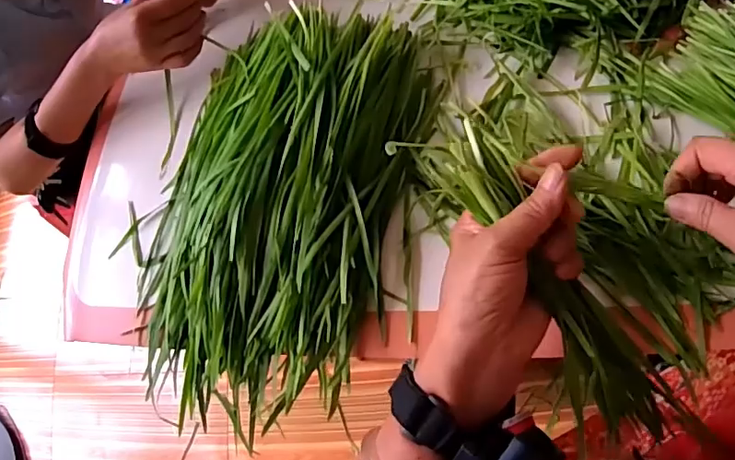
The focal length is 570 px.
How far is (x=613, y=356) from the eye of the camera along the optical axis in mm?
333

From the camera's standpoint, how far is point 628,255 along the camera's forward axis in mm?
367

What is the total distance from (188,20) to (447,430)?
0.43 m

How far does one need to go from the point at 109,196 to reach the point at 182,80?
0.465ft

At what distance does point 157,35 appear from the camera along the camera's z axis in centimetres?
48.6

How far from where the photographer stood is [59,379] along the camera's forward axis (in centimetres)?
139.8

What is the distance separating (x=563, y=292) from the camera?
32.4 centimetres

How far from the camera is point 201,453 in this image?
1166 mm

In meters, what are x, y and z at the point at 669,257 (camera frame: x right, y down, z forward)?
(0.209, 0.019, 0.353)

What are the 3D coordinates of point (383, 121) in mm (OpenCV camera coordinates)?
(11, -86, 443)

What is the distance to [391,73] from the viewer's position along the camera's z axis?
1.490 feet

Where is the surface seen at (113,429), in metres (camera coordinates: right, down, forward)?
(-0.665, 0.492, 1.274)

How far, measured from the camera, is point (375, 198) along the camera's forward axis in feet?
1.38

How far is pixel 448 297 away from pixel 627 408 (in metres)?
0.16

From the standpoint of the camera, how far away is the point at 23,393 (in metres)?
1.42
